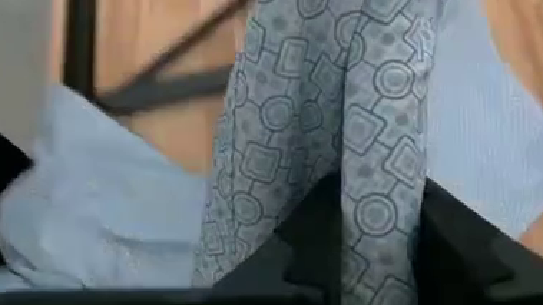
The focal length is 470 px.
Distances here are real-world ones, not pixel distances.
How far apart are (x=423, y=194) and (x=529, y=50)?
0.36 m

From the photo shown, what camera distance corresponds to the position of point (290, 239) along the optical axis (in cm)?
7.3

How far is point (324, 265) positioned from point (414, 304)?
0.098ft

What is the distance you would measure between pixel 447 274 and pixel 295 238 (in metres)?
0.02

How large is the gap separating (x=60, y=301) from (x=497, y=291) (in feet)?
0.16

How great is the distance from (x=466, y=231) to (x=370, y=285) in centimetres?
2.0

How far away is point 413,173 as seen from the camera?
8.4 cm

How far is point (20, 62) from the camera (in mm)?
1345

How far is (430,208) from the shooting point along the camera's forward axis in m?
0.08

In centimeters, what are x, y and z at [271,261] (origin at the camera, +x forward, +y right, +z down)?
(6.7, 0.0, 1.5)

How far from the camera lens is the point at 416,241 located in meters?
0.08

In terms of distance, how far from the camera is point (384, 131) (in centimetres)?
8.6

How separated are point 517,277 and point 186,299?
45 mm

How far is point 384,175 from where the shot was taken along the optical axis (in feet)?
0.28

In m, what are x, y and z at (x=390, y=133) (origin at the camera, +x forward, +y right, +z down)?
(0.086, 0.023, -0.004)

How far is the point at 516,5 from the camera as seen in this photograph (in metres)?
0.39

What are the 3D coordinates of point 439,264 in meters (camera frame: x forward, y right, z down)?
(0.072, 0.027, 0.018)

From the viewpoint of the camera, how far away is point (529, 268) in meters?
0.06
